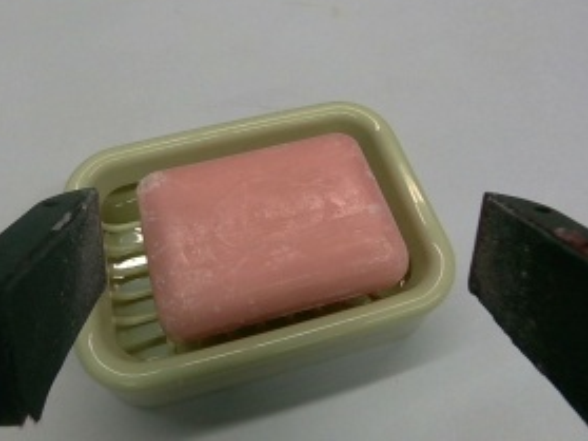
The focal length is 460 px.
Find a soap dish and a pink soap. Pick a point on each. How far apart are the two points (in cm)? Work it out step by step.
Soap dish: pixel (154, 372), depth ≈ 13.0 cm
Pink soap: pixel (275, 241), depth ≈ 13.5 cm
Gap across the image ≈ 5.0 cm
Depth gap = 13.5 − 13.0 = 0.5 cm
Straight-line distance = √(gap across the image² + depth gap²) = √(5.0² + 0.5²) = 5.0 cm
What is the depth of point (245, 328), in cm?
13.9
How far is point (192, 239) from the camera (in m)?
0.135
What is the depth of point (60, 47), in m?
0.234
